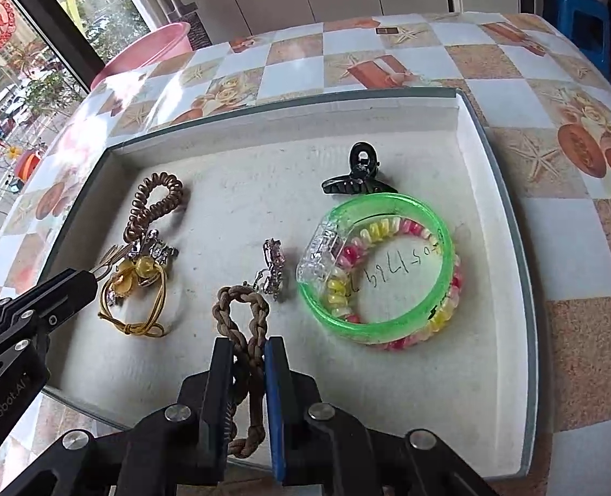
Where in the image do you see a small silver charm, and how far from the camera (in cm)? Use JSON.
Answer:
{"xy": [272, 269], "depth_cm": 17.2}

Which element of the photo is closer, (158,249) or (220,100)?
(158,249)

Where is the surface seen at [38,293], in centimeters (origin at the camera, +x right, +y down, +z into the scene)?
(-13.9, 2.3, 13.4)

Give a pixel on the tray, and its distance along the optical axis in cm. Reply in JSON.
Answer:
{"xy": [521, 307], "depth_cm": 11.7}

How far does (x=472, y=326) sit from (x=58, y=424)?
10.22 inches

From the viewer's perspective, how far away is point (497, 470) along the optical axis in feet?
0.34

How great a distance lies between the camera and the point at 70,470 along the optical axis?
0.146 feet

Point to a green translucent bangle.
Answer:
(380, 269)

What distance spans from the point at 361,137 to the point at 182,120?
18.7 cm

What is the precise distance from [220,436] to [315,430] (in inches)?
0.90

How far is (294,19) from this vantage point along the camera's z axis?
118.0 cm

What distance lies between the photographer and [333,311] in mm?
150

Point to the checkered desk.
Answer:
(608,242)

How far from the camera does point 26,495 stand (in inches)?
1.36

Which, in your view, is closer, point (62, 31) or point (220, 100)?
point (220, 100)

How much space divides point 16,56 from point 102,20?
1.364 ft

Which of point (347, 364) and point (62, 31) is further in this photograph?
point (62, 31)

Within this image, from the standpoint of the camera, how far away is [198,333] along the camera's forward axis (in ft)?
0.56

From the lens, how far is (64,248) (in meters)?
0.21

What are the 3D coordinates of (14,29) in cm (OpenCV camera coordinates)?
(-87.8, -74.6, 57.9)

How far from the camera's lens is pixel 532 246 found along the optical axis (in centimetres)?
15.7

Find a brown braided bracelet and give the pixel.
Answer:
(242, 315)
